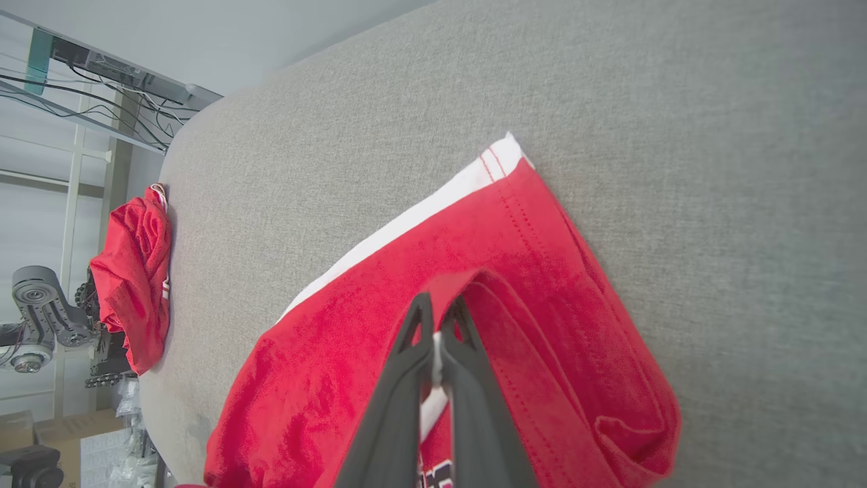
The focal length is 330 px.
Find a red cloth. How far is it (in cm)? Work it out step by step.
Position in the image: (131, 265)
Edges: (94, 278), (167, 280)
Apparent size = sqrt((167 - 94)^2 + (280 - 278)^2) = 73 px
True size: about 7.9 cm
Distance = focal length * true size / apparent size = 330 * 7.9 / 73 = 35.7 cm
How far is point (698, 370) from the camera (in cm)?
11.3
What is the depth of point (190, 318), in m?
0.328
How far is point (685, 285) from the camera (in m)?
0.120
